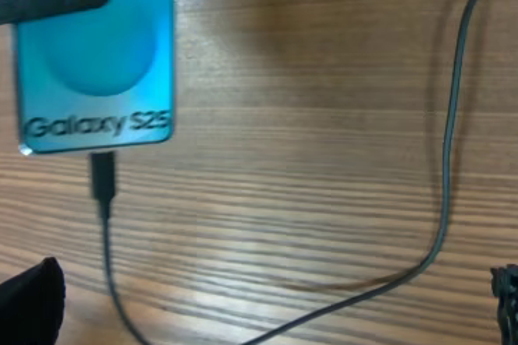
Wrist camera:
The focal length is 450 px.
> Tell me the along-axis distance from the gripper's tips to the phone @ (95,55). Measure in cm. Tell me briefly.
12.1 cm forward.
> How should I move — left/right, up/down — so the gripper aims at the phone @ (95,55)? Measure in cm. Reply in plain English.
8.3 cm left and 1.5 cm up to line up with the phone @ (95,55).
